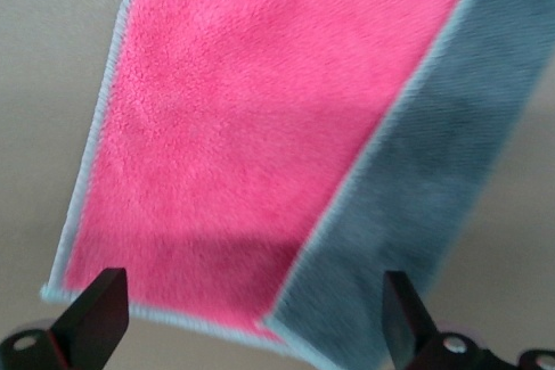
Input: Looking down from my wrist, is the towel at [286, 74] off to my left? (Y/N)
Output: N
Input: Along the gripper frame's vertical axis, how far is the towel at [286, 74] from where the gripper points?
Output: Shift 7.6cm up.
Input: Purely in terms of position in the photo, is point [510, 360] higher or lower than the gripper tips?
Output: Point [510, 360] is lower in the photo.
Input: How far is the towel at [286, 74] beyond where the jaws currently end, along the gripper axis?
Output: Something like 4.4cm.
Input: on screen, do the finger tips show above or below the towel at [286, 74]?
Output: The finger tips appear below the towel at [286, 74] in the image.
